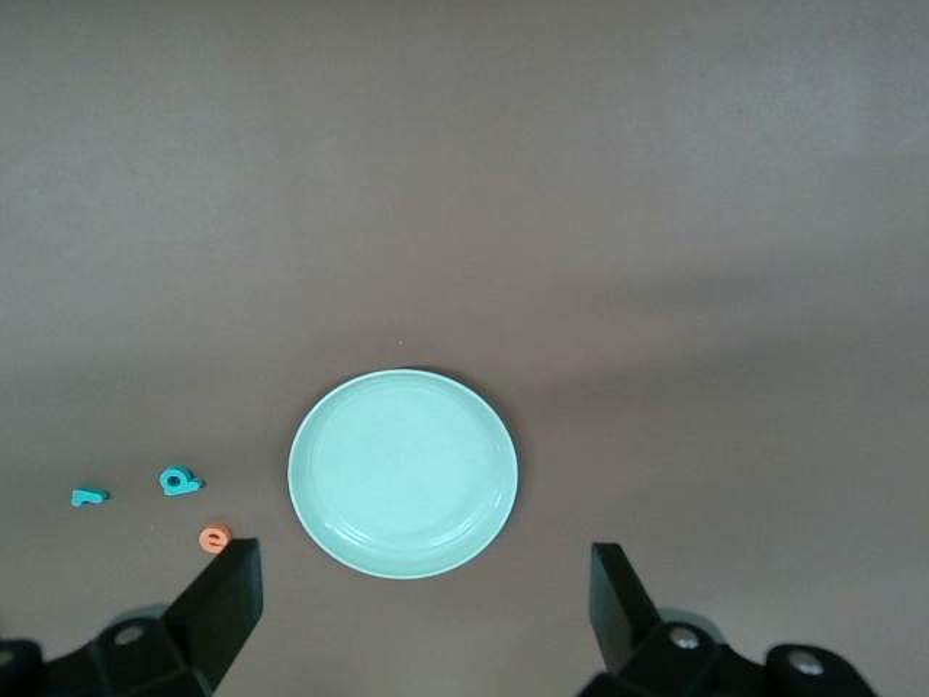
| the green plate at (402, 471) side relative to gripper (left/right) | Left |
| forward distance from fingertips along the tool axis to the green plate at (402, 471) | 338 millimeters |
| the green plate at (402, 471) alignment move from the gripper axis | 45 millimeters left, 89 millimeters down |
